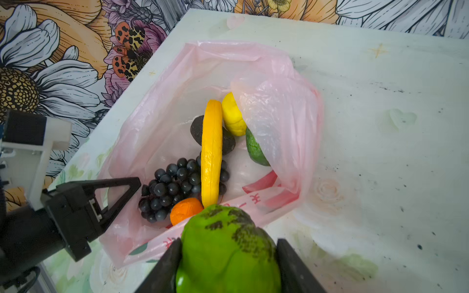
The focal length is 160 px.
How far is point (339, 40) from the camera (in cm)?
33.4
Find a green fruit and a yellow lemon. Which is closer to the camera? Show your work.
Green fruit: pixel (254, 151), depth ~ 24.4 cm
Yellow lemon: pixel (235, 124), depth ~ 27.5 cm
Depths: 24.4 < 27.5
Answer: green fruit
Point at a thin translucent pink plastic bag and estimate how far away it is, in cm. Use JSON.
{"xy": [214, 68], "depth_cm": 25.5}
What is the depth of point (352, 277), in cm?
20.5
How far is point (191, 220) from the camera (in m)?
0.090
